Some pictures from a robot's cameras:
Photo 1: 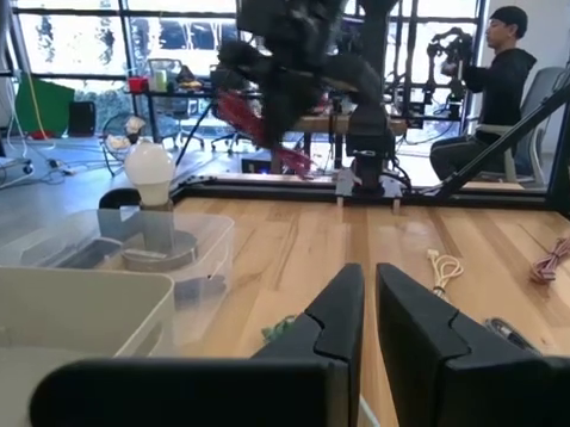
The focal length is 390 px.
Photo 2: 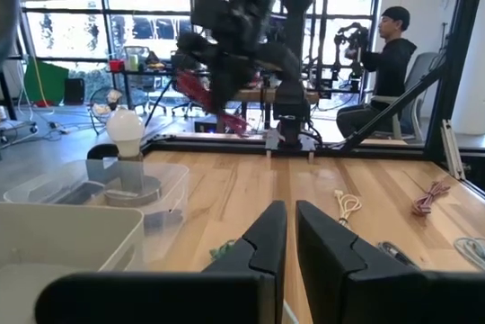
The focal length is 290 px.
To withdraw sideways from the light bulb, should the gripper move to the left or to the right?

right

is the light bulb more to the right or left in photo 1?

left

